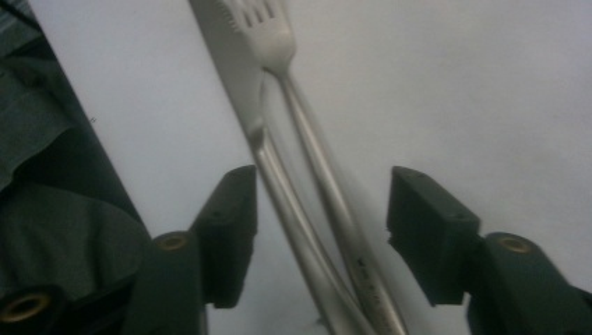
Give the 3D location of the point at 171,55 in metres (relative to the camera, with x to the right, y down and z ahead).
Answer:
(-0.065, -0.058, 0.157)

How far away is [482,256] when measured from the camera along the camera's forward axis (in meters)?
0.064

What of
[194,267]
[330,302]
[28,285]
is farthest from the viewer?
[28,285]

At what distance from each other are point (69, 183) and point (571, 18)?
286mm

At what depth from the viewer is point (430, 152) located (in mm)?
130

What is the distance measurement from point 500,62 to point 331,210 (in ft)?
0.327

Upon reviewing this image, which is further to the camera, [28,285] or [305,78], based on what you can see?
[28,285]

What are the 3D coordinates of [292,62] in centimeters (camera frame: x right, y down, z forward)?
(-0.1, -5.1, 14.7)

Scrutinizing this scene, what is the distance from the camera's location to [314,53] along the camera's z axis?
0.481 ft

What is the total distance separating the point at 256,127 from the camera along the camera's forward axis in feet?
0.470

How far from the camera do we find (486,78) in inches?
5.24

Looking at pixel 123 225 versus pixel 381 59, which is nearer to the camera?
pixel 381 59

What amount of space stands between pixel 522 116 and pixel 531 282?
10.1 cm

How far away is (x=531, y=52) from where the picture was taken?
13.2 centimetres

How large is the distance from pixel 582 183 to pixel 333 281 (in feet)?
0.352

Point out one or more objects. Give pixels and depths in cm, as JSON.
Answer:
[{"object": "fork", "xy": [307, 140], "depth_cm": 13.9}]

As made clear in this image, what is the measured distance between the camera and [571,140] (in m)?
0.124

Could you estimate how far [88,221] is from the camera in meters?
0.192
